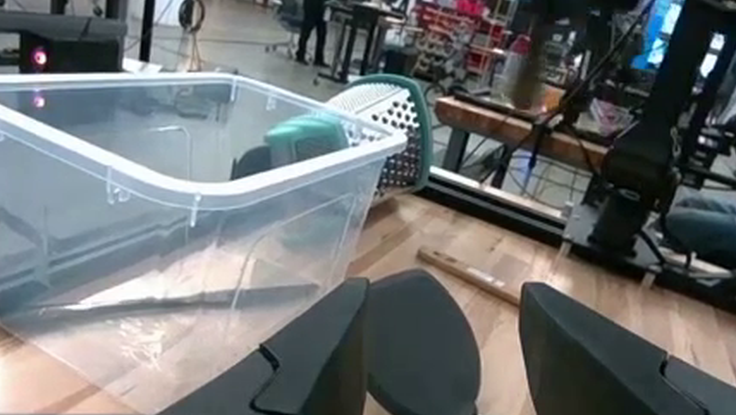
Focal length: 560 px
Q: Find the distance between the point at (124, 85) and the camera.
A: 0.406 m
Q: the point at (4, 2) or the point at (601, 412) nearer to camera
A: the point at (601, 412)
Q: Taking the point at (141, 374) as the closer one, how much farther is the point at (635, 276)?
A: 0.379 m
